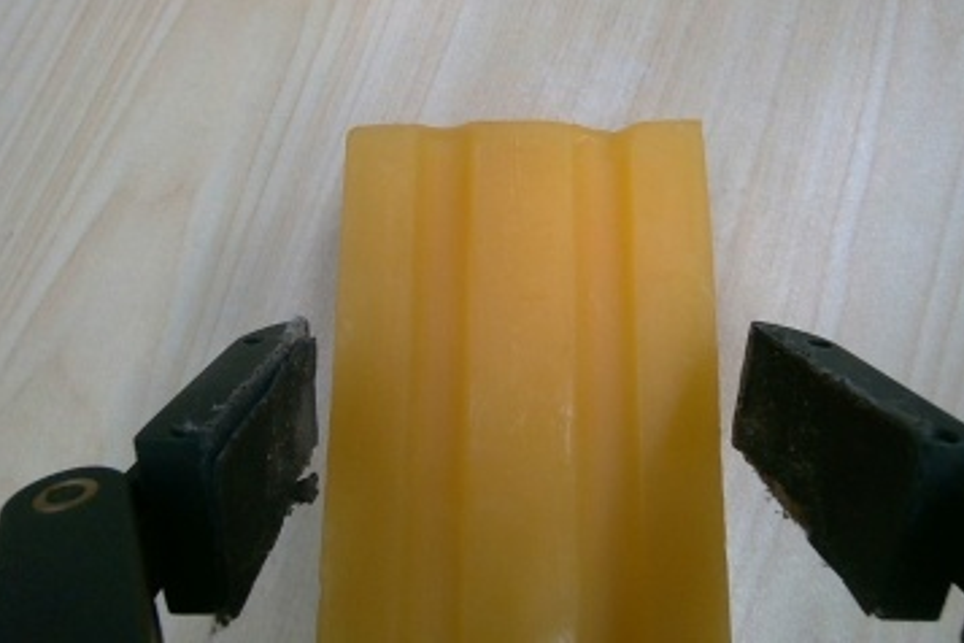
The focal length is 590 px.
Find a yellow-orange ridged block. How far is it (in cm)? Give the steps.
Pixel: (525, 490)
Opposite edges: (336, 382), (714, 382)
Span in pixels = 714 - 336 = 378 px
Real span ≈ 6.8 cm
Distance = focal length × real span / span in pixels = 590 × 6.8 / 378 = 10.6 cm
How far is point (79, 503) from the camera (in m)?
0.062
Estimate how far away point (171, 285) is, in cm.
14.6
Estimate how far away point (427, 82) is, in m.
0.151
